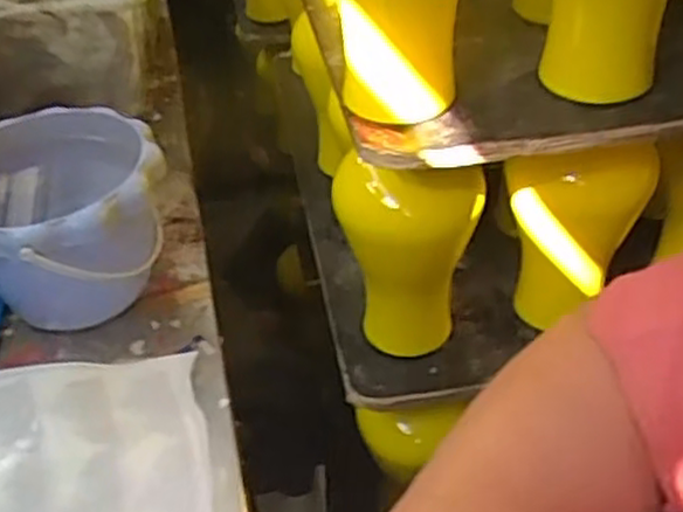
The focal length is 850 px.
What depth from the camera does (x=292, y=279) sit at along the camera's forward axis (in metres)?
1.278

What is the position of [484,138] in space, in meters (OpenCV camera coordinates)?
(0.083, -0.068, 0.497)

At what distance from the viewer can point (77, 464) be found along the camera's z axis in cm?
51.5

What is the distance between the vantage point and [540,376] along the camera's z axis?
0.362m

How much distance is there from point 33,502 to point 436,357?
0.321 metres

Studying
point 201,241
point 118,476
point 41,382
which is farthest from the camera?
point 201,241

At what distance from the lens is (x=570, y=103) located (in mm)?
526

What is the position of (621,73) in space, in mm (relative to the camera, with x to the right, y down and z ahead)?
(176, -115, 537)

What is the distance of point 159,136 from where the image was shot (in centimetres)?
83.5

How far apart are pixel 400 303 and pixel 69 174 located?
0.272m

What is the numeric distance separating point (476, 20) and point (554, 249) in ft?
0.598

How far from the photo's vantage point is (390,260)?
603 millimetres

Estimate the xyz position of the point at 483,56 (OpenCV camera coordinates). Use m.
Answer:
(0.101, -0.141, 0.605)

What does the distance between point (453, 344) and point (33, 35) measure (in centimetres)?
45.7

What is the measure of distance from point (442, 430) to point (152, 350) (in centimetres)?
25.5

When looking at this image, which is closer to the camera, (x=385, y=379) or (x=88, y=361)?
(x=88, y=361)

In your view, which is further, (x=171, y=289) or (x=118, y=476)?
(x=171, y=289)

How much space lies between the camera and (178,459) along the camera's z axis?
525 mm

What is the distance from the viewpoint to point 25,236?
0.530 meters

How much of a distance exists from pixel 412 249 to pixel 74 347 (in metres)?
0.251

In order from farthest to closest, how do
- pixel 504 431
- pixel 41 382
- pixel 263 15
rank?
pixel 263 15, pixel 41 382, pixel 504 431

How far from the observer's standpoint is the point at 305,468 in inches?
47.04
